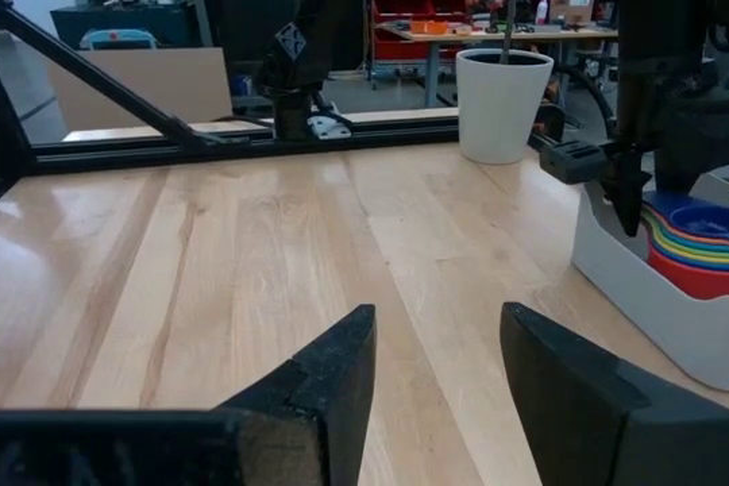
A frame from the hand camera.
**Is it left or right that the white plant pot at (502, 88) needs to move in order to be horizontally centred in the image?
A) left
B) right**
A

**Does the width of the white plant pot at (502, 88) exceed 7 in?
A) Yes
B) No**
B

